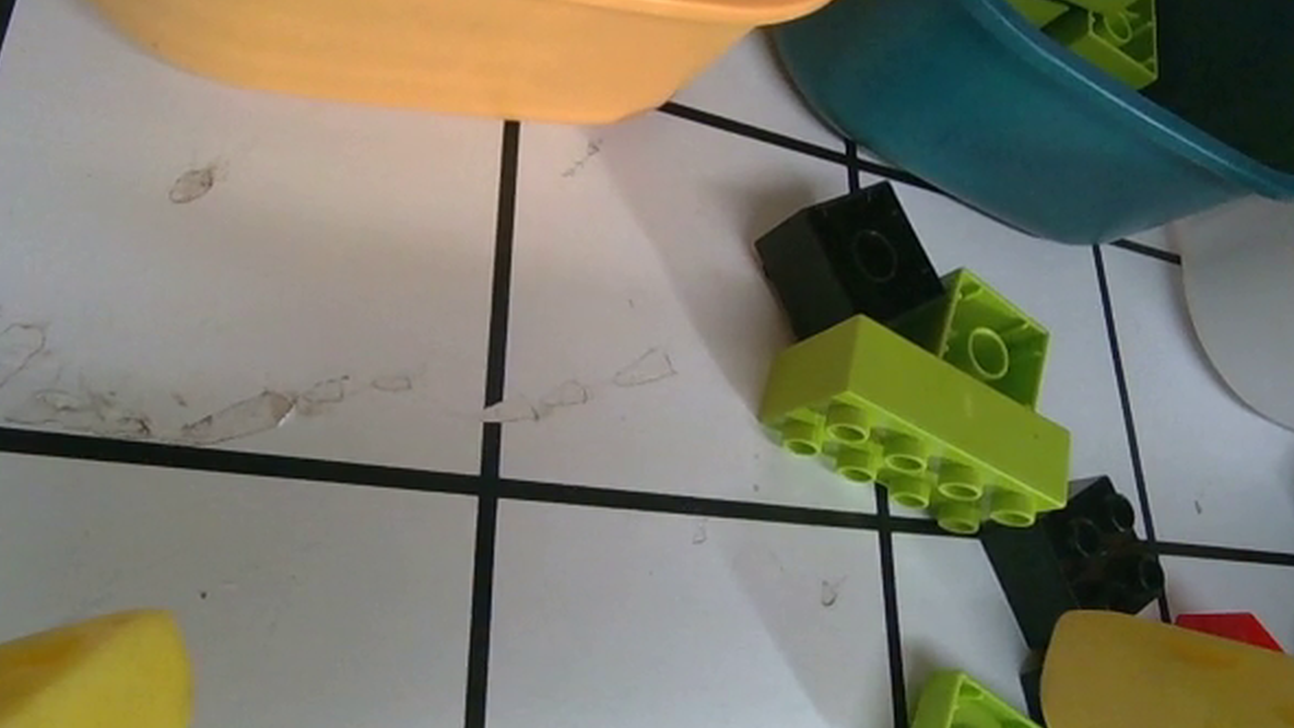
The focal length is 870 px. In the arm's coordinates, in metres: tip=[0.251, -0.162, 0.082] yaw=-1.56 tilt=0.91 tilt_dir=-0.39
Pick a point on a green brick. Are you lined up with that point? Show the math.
Green brick: at (914, 412)
Spot straight below the gripper: (428, 656)
Gap right in the image ~ 0.091 m
Gap up in the image ~ 0.048 m
Image right, in the arm's axes = (cos(yaw), sin(yaw)) = (cos(-1.56), sin(-1.56)) = (0.011, -1.000)
Image up, in the arm's axes = (-sin(yaw), cos(yaw)) = (1.000, 0.011)
Move = gap right * image right + gap up * image up = 0.091 * (0.011, -1.000) + 0.048 * (1.000, 0.011) = (0.049, -0.090) m
Target = tip + move = (0.251, -0.162) + (0.049, -0.090) = (0.300, -0.252) m
Distance to move = sqrt(0.049**2 + (-0.090)**2) = 0.102 m
Lined up (within 0.02 m)? 0.102 >= 0.02, so no
